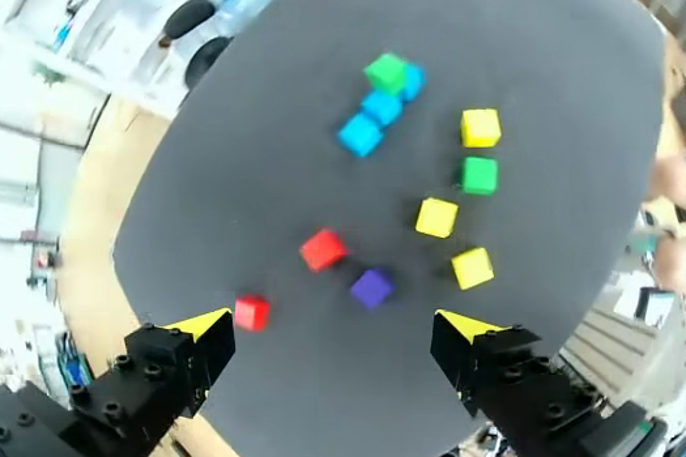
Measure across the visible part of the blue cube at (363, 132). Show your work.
True span ≈ 3.9 cm
Edges: (348, 148), (374, 122)
Span in pixels = √((374 − 348)² + (148 − 122)²) = 37 px
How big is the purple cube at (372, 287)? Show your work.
True span ≈ 3.2 cm
Edges: (360, 276), (384, 299)
Span in pixels = √((384 − 360)² + (299 − 276)²) = 33 px
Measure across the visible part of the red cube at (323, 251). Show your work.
True span ≈ 3.5 cm
Edges: (312, 236), (332, 263)
Span in pixels = √((332 − 312)² + (263 − 236)²) = 34 px
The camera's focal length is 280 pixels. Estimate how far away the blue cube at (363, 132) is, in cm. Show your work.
Distance = focal length × true span / span in pixels = 280 × 3.9 / 37 = 29.5 cm
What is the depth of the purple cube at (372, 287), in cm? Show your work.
Distance = focal length × true span / span in pixels = 280 × 3.2 / 33 = 27.2 cm
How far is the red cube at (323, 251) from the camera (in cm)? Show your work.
Distance = focal length × true span / span in pixels = 280 × 3.5 / 34 = 28.8 cm
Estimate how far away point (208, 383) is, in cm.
7.9
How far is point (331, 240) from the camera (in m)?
0.280
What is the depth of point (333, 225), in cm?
30.8
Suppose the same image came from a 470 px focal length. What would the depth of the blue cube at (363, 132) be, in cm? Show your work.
Distance = focal length × true span / span in pixels = 470 × 3.9 / 37 = 49.5 cm
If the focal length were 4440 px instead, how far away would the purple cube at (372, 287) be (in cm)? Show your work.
Distance = focal length × true span / span in pixels = 4440 × 3.2 / 33 = 430.5 cm
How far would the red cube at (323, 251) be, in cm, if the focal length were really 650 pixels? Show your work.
Distance = focal length × true span / span in pixels = 650 × 3.5 / 34 = 66.9 cm
